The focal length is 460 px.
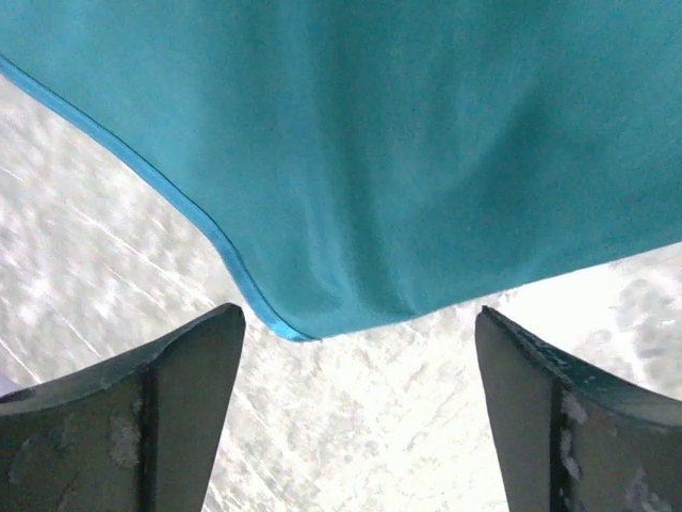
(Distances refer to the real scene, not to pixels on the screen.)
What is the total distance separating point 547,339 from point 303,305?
112 millimetres

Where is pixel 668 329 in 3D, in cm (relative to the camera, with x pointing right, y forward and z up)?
(12.7, 16.8, -2.8)

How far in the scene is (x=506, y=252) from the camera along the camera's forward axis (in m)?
0.18

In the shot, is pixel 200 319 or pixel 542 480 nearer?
pixel 542 480

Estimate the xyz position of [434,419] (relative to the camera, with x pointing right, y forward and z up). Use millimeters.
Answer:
(47, 229, -83)

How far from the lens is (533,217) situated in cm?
16.7

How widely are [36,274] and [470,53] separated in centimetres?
27.7

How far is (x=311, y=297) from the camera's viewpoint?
0.22 m

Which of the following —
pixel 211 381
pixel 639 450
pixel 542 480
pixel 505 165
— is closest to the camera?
pixel 639 450

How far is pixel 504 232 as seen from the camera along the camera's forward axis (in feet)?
0.57

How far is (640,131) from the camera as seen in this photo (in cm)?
14.3

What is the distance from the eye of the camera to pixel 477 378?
20.9cm

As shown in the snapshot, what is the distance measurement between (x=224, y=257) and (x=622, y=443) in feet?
0.64

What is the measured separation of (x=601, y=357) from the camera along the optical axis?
0.18m

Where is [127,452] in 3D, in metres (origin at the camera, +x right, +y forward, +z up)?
(-0.038, 0.084, -0.035)

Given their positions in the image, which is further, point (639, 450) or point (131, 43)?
point (131, 43)

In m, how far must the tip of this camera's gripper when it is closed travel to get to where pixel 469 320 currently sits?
0.07

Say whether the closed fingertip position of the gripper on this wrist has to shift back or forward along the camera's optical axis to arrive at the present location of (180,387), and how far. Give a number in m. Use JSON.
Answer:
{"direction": "back", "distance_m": 0.044}

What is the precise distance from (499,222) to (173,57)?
0.15 metres

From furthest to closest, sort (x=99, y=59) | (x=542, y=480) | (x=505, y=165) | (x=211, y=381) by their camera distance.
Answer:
(x=99, y=59) > (x=505, y=165) > (x=211, y=381) > (x=542, y=480)

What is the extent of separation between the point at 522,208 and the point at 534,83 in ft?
0.14

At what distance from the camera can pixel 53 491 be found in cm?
6.6

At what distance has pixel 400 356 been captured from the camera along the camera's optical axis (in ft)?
0.72

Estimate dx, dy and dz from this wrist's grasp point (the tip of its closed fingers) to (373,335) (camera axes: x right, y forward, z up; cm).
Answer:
(1.0, 7.1, -2.0)

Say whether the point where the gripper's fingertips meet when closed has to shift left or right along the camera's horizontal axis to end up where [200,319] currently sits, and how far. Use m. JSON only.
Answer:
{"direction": "left", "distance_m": 0.043}

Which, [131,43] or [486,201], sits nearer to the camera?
[486,201]

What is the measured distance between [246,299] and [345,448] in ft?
0.34
